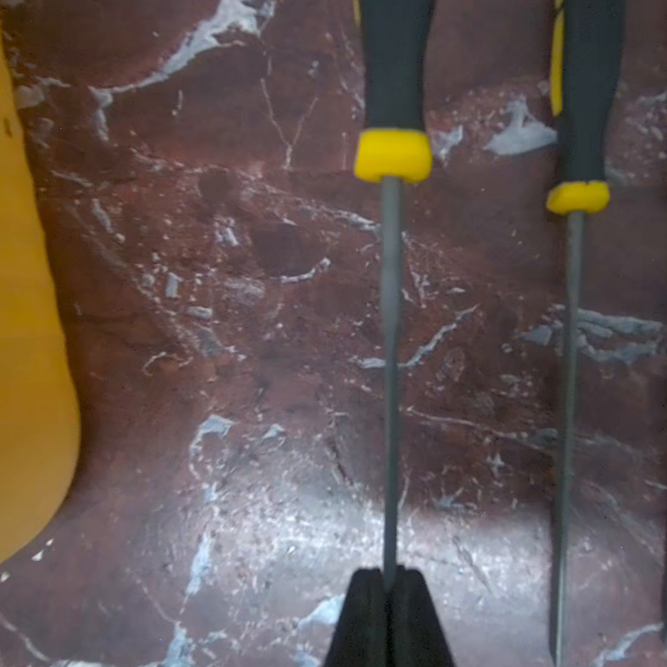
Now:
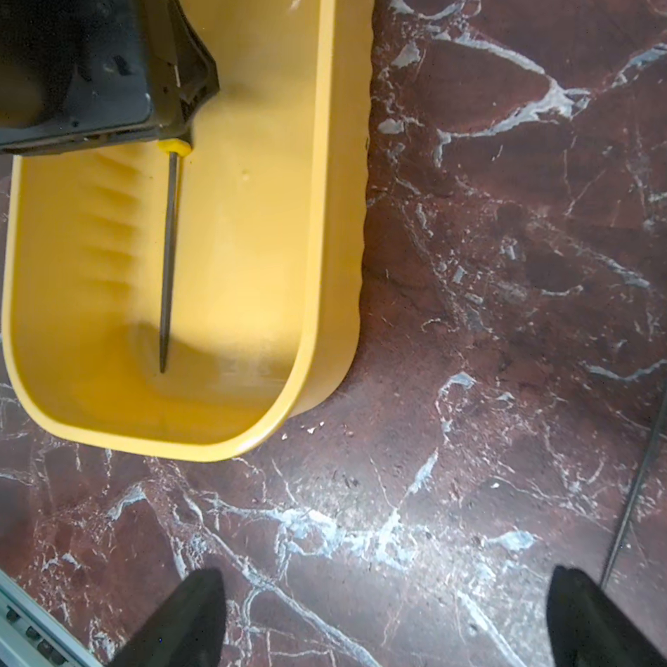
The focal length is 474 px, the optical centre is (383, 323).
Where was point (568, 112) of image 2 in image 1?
[253, 26]
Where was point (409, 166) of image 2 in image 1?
[66, 149]
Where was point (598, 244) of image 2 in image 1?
[334, 198]
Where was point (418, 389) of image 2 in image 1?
[163, 455]
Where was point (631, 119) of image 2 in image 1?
[332, 18]
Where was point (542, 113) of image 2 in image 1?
[221, 34]
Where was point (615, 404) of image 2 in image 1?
[403, 400]
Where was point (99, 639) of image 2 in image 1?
out of view
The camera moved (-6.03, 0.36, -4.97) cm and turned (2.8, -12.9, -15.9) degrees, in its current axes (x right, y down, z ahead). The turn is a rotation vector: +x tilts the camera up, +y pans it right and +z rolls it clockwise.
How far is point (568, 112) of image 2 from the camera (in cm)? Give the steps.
Same point in image 1: (253, 26)
Lens distortion: small, but non-square pixels can throw off triangulation
Estimated depth ≈ 19.6 cm
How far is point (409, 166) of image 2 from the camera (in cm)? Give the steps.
Same point in image 1: (66, 149)
Lens distortion: small, but non-square pixels can throw off triangulation
Estimated depth ≈ 22.1 cm
